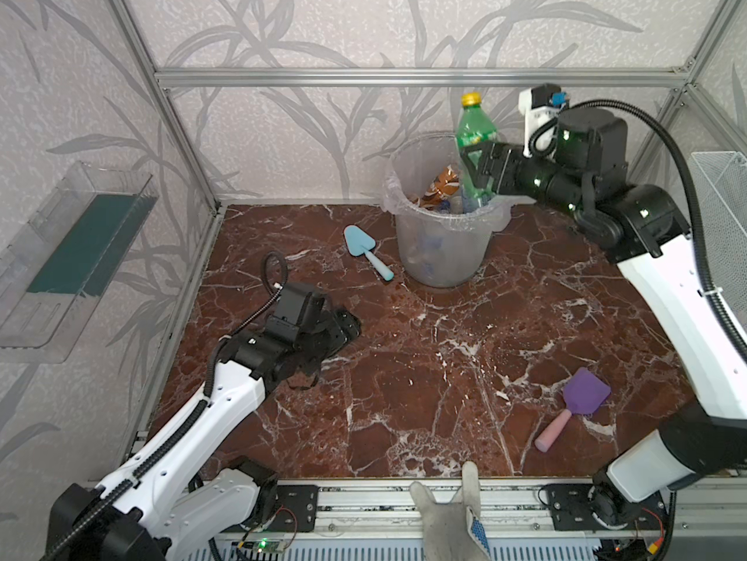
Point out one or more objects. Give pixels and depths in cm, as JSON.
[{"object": "aluminium front rail", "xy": [351, 504], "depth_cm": 76.8}]
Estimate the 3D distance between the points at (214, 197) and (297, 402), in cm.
68.3
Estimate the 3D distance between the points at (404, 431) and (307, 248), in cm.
52.6
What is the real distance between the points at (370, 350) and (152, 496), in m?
0.57
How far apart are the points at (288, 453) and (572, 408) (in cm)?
56.5
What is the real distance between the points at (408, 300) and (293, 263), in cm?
31.6
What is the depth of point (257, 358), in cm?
54.6
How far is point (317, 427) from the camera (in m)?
0.85
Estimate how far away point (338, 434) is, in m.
0.84
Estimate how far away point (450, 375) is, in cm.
91.5
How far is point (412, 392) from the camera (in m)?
0.90
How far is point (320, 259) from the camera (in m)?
1.12
